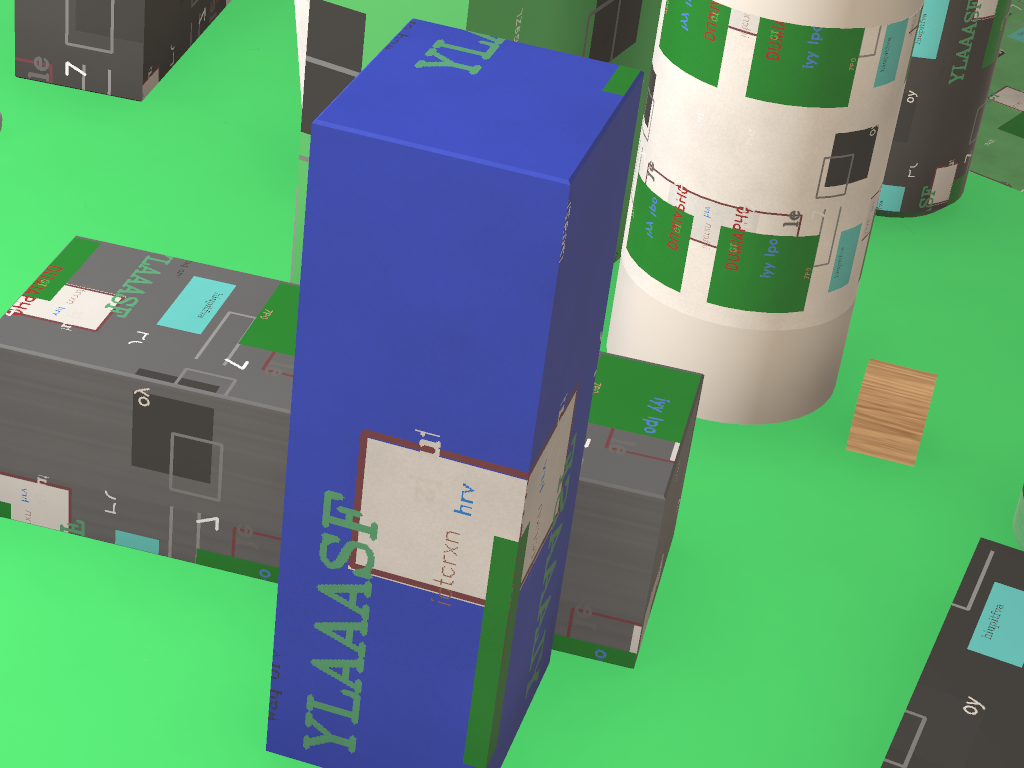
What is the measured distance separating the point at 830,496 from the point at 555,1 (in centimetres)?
19.5

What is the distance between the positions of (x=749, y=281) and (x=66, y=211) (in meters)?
0.284

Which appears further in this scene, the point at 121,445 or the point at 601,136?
the point at 121,445

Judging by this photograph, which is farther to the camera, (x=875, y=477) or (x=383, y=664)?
(x=875, y=477)

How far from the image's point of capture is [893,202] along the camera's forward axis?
930mm

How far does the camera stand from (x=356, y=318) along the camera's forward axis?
0.528 metres

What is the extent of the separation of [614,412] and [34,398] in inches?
6.96

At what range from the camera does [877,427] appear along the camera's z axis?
76.9 cm

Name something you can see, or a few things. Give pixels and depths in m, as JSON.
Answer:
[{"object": "cube", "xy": [891, 412], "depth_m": 0.765}]

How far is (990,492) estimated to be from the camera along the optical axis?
2.508ft

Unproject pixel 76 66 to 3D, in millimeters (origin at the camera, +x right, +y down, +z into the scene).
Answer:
(-191, -139, 949)

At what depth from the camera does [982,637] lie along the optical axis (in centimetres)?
65.7

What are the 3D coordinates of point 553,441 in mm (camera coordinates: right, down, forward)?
(11, 15, 559)

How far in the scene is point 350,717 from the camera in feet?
1.942

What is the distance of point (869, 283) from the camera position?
887 mm

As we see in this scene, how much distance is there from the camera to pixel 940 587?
28.04 inches

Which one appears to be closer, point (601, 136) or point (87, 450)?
point (601, 136)

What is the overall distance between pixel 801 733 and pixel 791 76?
21.6 centimetres
